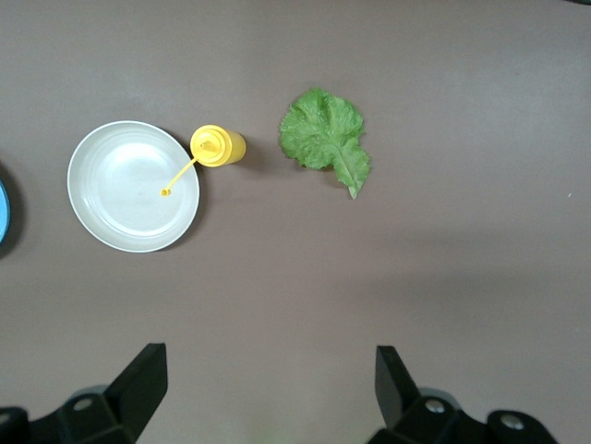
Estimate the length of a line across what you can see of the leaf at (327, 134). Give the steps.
Real span ≈ 14.5 cm
Edge pixels: (288, 110), (369, 161)
Span in pixels = √((369 - 288)² + (161 - 110)²) = 96 px
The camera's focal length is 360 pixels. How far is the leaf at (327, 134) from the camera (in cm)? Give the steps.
Distance = focal length · real span / span in pixels = 360 · 14.5 / 96 = 54.4 cm
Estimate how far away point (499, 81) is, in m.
0.530
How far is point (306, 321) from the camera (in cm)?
60.4
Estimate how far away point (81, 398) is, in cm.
10.6
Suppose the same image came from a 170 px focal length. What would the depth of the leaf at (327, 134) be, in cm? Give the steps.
Distance = focal length · real span / span in pixels = 170 · 14.5 / 96 = 25.7 cm
